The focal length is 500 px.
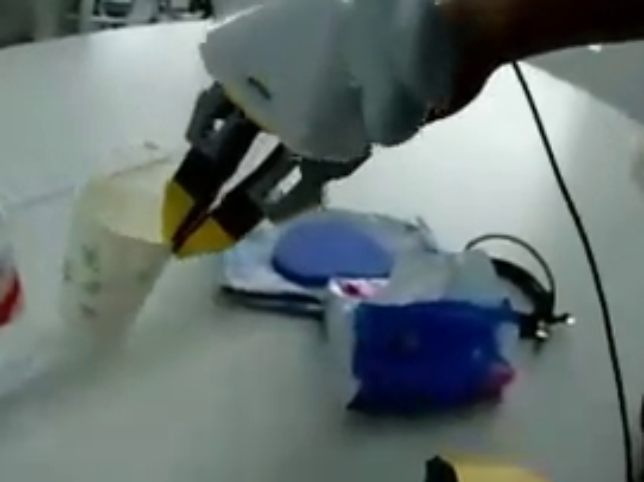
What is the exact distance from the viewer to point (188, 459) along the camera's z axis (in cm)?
27.2

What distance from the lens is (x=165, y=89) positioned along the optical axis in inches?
27.52

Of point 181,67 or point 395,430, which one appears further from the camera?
point 181,67

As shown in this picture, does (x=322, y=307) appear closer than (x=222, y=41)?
No

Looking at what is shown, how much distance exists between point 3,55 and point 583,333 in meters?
1.02

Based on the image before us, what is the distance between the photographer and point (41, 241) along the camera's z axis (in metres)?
0.39

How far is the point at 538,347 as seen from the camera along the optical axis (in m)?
0.40

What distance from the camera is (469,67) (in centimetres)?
23.1

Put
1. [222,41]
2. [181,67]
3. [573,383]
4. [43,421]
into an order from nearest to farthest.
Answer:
1. [222,41]
2. [43,421]
3. [573,383]
4. [181,67]

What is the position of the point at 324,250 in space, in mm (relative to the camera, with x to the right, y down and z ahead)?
(2, 8, 440)

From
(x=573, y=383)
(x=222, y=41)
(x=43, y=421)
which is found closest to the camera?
(x=222, y=41)

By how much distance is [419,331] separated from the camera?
13.03 inches

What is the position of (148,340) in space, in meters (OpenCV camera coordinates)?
(-0.120, 0.072, 0.336)

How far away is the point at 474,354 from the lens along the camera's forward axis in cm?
33.7

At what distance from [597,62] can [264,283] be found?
222.8 cm

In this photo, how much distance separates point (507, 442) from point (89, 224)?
0.31m

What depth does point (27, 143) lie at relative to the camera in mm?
522

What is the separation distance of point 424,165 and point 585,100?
0.77 m

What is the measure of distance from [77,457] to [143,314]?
126 mm

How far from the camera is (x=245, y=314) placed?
1.231ft

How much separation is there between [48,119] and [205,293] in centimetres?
38.5

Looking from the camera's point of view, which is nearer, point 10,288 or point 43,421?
point 10,288

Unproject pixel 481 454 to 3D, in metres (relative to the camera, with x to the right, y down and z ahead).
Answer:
(0.115, 0.141, 0.310)
